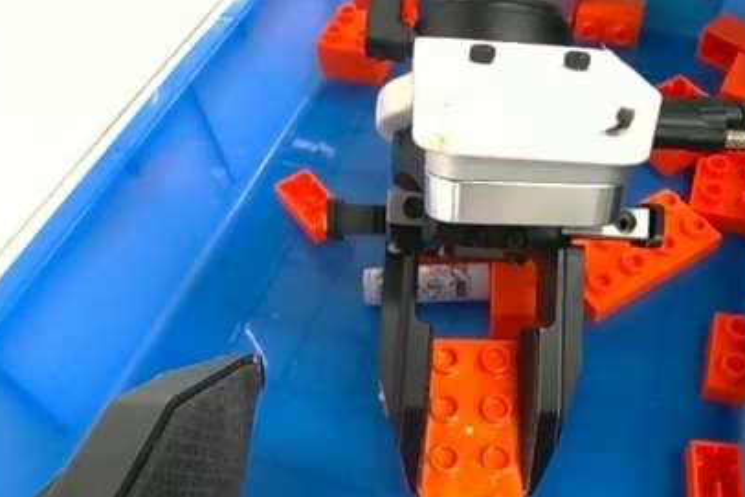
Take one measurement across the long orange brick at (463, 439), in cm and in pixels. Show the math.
Physical size ≈ 2.9 cm
Edges: (424, 439), (522, 439)
Size in pixels = 522 - 424 = 98 px
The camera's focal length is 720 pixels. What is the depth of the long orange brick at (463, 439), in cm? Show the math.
Distance from the camera = focal length * physical size / size in pixels = 720 * 2.9 / 98 = 21.3 cm
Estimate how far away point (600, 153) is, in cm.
14.2
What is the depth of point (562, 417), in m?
0.205
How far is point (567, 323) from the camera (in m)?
0.205
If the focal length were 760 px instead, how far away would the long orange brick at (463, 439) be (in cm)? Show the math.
Distance from the camera = focal length * physical size / size in pixels = 760 * 2.9 / 98 = 22.5 cm
